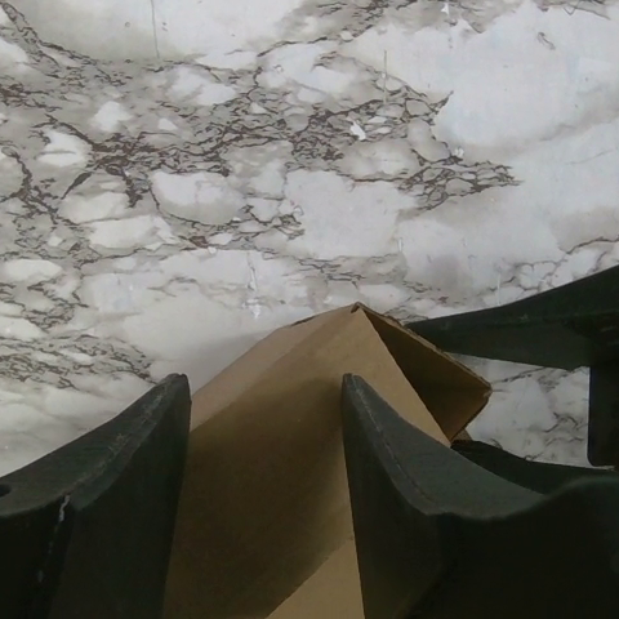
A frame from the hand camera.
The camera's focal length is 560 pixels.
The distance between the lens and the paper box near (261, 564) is 5.7 in.
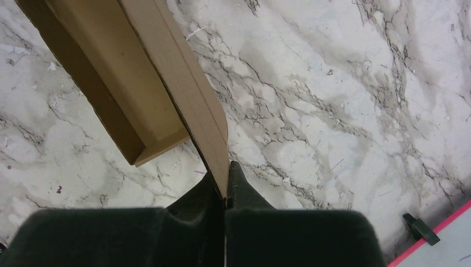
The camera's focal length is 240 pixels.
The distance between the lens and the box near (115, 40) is 9.2 in.
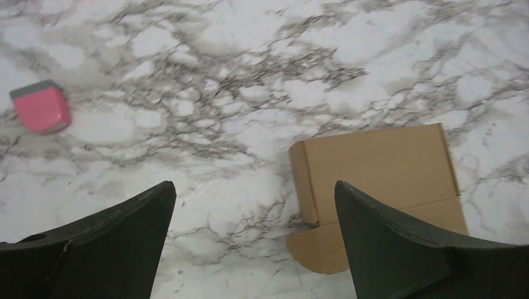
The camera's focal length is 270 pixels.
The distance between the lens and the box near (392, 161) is 12.0 in.
